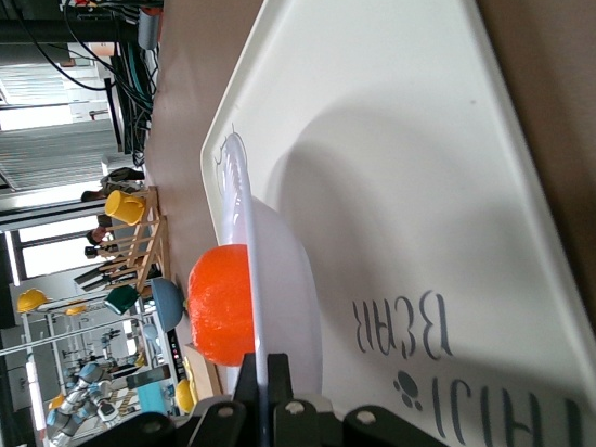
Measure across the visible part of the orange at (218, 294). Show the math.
True size ≈ 6.0 cm
Edges: (215, 247), (223, 364)
Apparent size = sqrt((223 - 215)^2 + (364 - 247)^2) = 117 px
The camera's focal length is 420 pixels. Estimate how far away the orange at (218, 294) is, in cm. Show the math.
Distance = focal length * true size / apparent size = 420 * 6.0 / 117 = 21.5 cm
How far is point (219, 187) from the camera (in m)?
0.455
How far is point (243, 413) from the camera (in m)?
0.116
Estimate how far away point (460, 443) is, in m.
0.180
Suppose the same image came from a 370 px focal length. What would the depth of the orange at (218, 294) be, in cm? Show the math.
Distance = focal length * true size / apparent size = 370 * 6.0 / 117 = 19.0 cm
